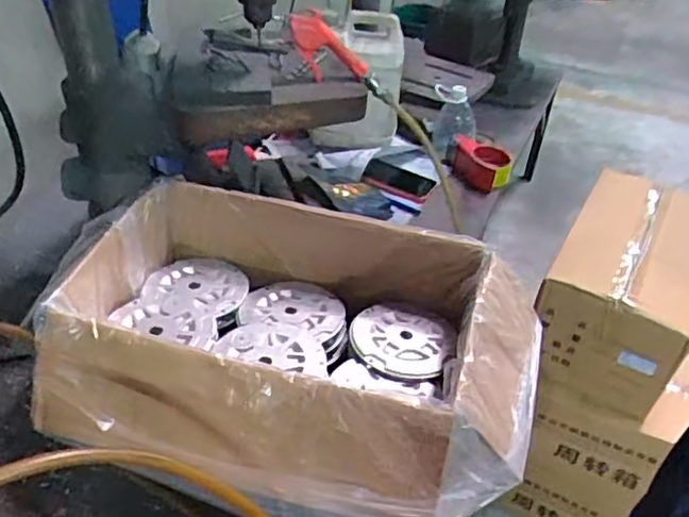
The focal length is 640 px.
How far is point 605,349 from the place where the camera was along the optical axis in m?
1.069

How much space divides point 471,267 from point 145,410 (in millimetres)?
398

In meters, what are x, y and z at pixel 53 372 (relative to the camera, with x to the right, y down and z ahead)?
(-0.302, 0.119, 0.665)

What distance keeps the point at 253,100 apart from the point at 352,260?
0.796 feet

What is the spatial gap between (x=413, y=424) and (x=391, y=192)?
659mm

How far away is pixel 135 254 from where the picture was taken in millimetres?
821

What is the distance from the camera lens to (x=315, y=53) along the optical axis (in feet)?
2.904

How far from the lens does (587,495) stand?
48.41 inches

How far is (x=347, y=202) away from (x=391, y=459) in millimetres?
590

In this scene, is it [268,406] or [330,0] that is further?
[330,0]

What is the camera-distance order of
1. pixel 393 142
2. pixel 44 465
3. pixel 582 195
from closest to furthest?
pixel 44 465, pixel 393 142, pixel 582 195

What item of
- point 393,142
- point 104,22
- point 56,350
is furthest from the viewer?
point 393,142

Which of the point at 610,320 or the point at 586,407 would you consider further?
the point at 586,407

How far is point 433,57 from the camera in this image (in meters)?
1.628

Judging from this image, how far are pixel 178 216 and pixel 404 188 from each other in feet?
1.631

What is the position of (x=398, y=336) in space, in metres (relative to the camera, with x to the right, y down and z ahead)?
(0.066, 0.096, 0.785)

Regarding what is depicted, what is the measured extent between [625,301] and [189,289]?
678 millimetres

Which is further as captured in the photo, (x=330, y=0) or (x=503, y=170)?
(x=330, y=0)

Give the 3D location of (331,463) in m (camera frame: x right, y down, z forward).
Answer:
(-0.012, 0.191, 0.598)

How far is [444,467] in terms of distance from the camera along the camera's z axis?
584mm

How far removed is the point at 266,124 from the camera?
0.846m

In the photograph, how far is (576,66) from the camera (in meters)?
2.562

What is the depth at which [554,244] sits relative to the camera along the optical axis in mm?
2283
